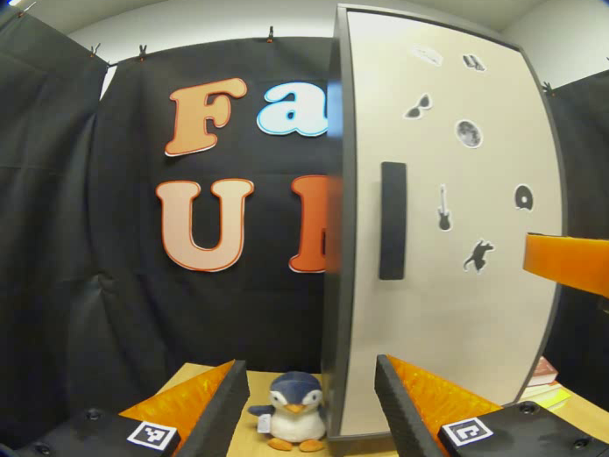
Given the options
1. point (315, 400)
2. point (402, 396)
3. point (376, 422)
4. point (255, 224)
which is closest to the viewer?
point (402, 396)

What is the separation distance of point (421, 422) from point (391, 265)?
0.797 feet

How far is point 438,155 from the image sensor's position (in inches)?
13.06

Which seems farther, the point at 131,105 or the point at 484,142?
the point at 131,105

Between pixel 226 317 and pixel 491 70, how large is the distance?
3.258ft

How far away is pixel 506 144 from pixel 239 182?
71.4 cm

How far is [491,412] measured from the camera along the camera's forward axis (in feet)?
0.200

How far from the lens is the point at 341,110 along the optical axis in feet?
1.159

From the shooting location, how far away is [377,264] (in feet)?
1.105

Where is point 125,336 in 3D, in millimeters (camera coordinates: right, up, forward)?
(-662, -440, 816)

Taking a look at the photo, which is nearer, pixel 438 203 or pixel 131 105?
pixel 438 203

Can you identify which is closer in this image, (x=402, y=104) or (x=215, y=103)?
(x=402, y=104)

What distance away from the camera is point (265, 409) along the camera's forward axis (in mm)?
480

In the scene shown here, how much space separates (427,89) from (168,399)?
1.495ft

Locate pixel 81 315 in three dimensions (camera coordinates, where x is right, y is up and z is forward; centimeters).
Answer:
(-74.7, -31.8, 68.0)

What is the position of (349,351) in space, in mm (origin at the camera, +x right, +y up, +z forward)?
(60, -189, 349)

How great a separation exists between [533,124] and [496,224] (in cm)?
23.1

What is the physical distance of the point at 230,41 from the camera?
88.9cm

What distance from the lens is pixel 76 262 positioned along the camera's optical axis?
70.2 cm

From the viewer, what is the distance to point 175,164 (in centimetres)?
86.2

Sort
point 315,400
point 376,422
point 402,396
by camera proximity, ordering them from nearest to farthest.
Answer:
point 402,396 < point 376,422 < point 315,400

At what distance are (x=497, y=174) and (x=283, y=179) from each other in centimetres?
61.5

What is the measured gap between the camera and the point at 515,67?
325mm
